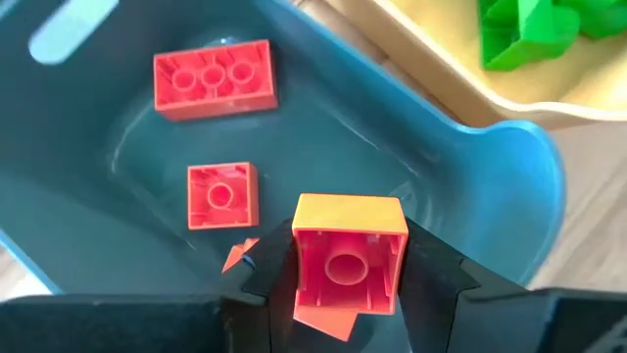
If objects are stored in an array ordered by image column, with index 0 at the left, which gets the last index: the red-orange block at (349, 228) or the red block at (214, 79)?
Answer:
the red-orange block
If the red-orange block at (349, 228) and the green block at (530, 27) swapped places, would the red-orange block at (349, 228) end up farther left in the picture?
Answer:
no
If a detector's box for the red block at (214, 79) landed squarely on the green block at (530, 27), is the box displaced to the left or right of where it belongs?
Answer:
right
Would it be correct to say the red block at (214, 79) sits farther from the lens than the red-orange block at (349, 228)?
Answer:
yes
